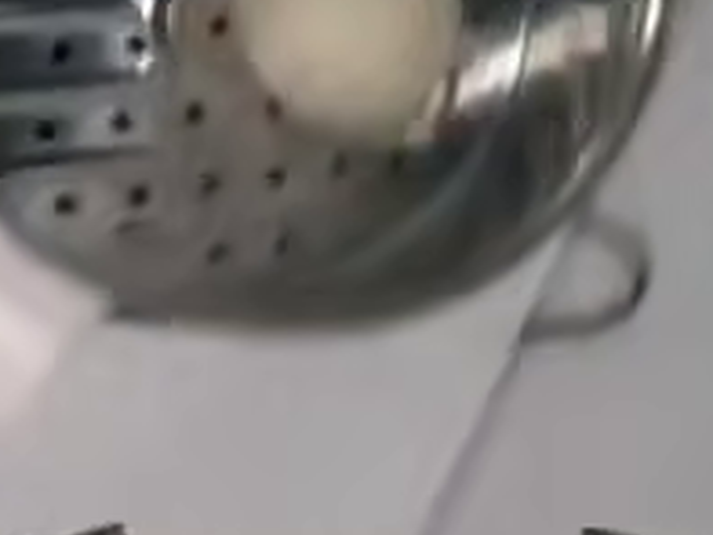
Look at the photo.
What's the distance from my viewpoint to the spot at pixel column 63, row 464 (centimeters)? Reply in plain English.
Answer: The spot at pixel column 63, row 464 lies at roughly 51.1 centimeters from the camera.
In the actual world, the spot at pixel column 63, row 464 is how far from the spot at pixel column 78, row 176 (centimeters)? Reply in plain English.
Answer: A straight line from the spot at pixel column 63, row 464 to the spot at pixel column 78, row 176 would be 18.5 centimeters long.
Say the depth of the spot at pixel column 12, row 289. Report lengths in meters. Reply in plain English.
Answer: Relative to the camera, the spot at pixel column 12, row 289 sits at a depth of 0.311 meters.
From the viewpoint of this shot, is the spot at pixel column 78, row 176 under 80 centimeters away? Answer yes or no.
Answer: yes
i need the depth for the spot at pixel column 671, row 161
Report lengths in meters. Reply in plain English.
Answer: The spot at pixel column 671, row 161 sits 0.694 meters from the camera.
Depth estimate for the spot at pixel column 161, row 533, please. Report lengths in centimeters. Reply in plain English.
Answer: The z-distance from the camera to the spot at pixel column 161, row 533 is 53.4 centimeters.
